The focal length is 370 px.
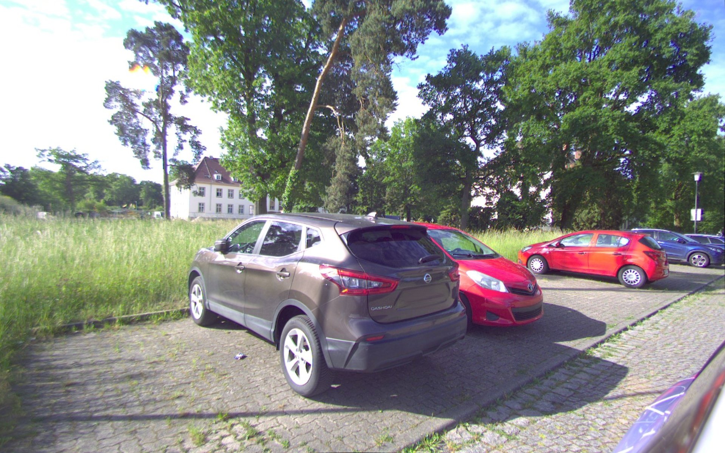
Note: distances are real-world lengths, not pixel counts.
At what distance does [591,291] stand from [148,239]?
33.5ft

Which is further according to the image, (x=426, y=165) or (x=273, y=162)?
(x=426, y=165)

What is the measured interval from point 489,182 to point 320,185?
18.5 metres

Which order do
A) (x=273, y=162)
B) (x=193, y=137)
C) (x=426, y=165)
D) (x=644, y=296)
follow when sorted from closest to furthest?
1. (x=644, y=296)
2. (x=273, y=162)
3. (x=426, y=165)
4. (x=193, y=137)

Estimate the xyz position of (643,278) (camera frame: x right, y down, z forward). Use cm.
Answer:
(755, 143, 990)

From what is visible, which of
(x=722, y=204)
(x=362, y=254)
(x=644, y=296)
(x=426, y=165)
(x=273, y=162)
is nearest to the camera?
(x=362, y=254)

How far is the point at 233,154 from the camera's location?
30.2m

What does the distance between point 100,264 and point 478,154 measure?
36944 millimetres

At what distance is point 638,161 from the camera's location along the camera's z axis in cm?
3469

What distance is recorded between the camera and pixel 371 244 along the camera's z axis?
3.93m

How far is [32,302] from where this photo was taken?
510 cm

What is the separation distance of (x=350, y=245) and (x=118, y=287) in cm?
466

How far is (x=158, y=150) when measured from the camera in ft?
140

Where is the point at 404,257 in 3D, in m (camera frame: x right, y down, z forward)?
(0.42, 0.30, 3.32)

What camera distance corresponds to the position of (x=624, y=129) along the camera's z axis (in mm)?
33171

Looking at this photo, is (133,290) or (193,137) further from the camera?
(193,137)

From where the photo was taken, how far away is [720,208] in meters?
65.7

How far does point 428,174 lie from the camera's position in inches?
1381

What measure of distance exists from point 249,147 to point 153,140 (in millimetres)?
19124

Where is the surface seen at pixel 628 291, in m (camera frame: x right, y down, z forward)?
(6.57, 1.63, 9.09)

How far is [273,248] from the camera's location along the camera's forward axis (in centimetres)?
414

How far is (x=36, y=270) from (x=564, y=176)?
141 feet
